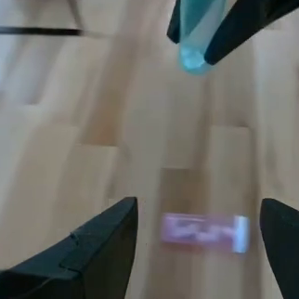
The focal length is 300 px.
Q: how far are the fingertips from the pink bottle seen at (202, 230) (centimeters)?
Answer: 13.8
